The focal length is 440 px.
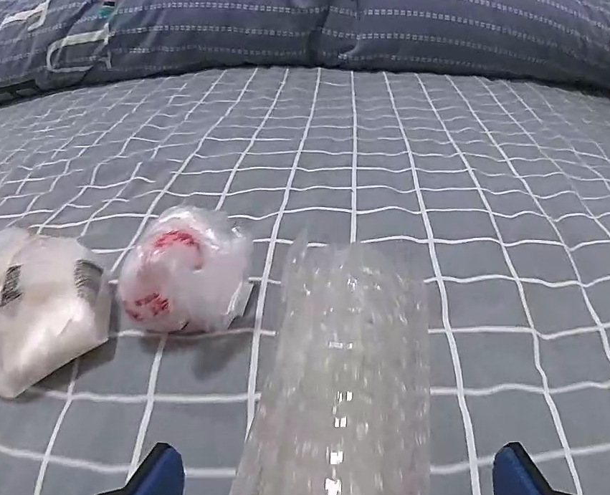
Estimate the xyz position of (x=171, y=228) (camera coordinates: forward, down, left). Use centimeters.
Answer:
(19.9, -1.0, 6.1)

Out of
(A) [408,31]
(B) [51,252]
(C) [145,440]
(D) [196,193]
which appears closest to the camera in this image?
(C) [145,440]

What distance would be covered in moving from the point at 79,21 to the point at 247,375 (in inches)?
29.04

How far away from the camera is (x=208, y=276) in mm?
191

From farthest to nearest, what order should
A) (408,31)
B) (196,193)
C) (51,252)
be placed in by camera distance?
(408,31) > (196,193) > (51,252)

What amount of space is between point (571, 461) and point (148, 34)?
2.472 ft

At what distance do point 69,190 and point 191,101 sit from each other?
0.24 m

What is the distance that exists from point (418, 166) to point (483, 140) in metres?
0.11

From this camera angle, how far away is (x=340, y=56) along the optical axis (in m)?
0.65

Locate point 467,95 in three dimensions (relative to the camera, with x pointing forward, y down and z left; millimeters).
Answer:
(565, -221, -218)

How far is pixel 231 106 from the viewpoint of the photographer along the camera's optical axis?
1.743ft

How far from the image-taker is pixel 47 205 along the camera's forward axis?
1.152 ft

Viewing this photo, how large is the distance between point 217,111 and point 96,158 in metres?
0.16

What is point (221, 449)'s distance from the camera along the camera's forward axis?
0.542 feet

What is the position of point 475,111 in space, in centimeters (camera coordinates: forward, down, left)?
(51.2, -18.0, -20.8)

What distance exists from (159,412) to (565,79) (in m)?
0.80

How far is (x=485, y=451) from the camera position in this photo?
0.519 ft

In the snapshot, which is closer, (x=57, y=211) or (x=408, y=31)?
(x=57, y=211)

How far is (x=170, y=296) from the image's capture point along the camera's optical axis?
18.8 cm

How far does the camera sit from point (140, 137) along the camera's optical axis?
465mm

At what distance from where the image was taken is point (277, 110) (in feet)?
1.67

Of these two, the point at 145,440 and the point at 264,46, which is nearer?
the point at 145,440

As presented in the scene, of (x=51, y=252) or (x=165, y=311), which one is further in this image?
(x=51, y=252)
